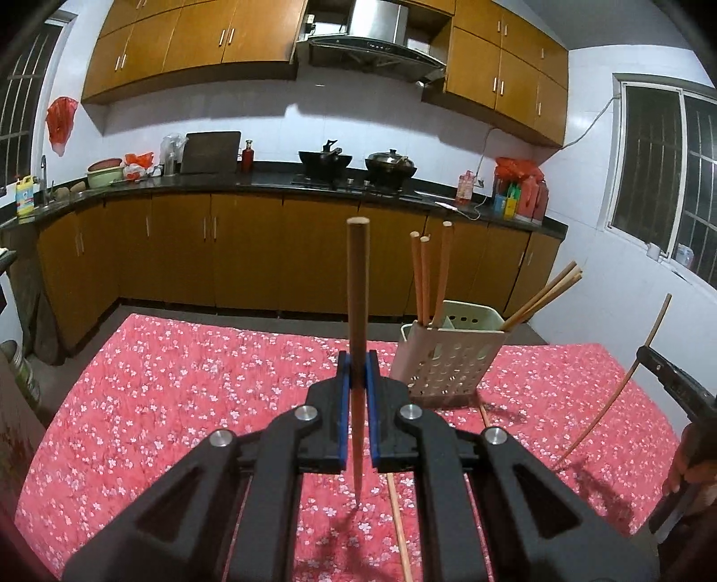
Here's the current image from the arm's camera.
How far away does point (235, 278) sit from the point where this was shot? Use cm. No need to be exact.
About 140 centimetres.
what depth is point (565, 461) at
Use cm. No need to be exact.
About 26 centimetres.
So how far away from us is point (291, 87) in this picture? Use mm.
About 1422 millimetres.
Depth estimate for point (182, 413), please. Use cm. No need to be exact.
About 27 centimetres.
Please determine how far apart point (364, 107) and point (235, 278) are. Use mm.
About 1384 millimetres.
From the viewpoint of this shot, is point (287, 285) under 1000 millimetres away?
No.
